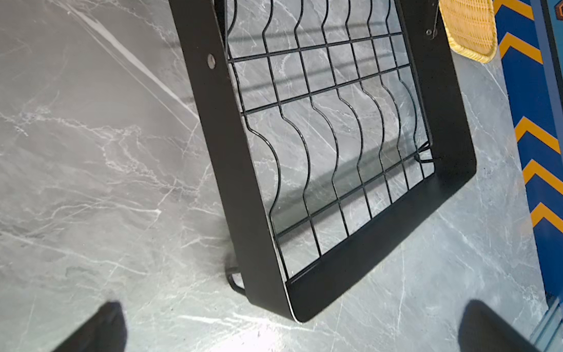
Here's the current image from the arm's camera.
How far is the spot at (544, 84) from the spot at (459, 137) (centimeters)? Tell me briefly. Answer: It's about 42.6 cm.
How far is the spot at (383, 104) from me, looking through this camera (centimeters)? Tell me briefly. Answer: That's 38.4 cm.
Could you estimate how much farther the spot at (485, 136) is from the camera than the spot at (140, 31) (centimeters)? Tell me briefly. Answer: Around 32.1 cm, I think.
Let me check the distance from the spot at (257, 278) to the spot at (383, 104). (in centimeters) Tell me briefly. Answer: It's about 24.7 cm.
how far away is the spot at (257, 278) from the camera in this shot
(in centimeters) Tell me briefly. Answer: Roughly 22.6 cm from the viewpoint.
